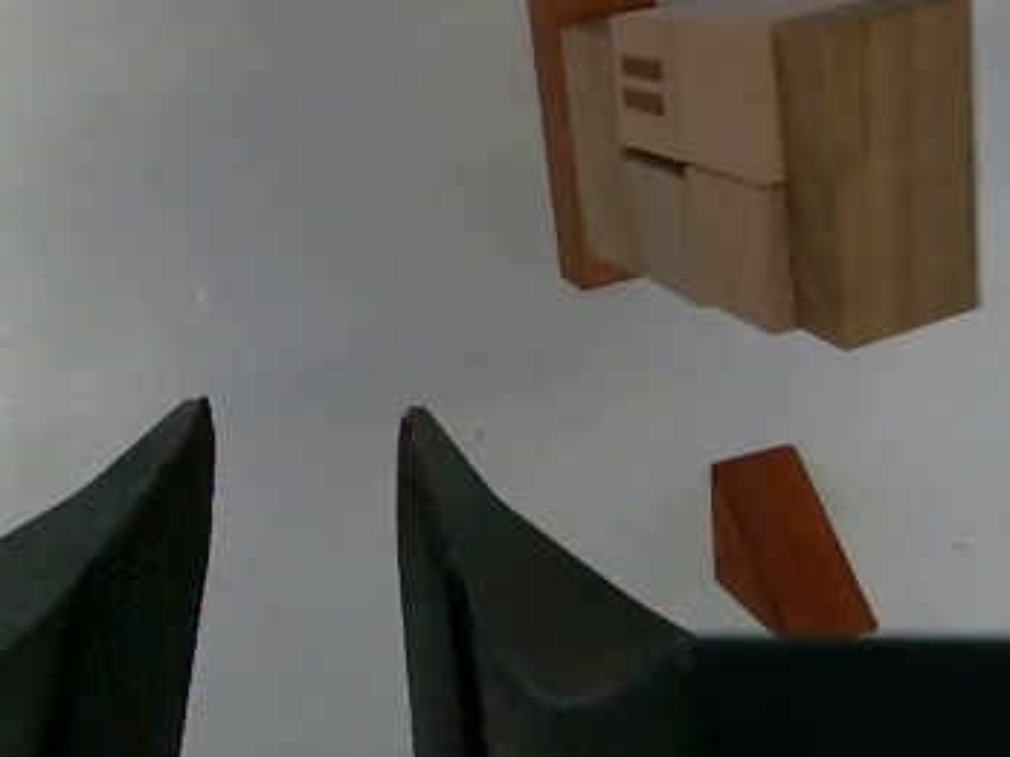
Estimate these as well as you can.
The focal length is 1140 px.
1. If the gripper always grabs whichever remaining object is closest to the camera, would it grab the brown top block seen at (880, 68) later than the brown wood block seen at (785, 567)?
no
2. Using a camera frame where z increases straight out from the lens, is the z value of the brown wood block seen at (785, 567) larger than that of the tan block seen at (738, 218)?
yes
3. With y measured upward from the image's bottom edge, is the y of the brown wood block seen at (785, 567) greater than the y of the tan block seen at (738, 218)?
no
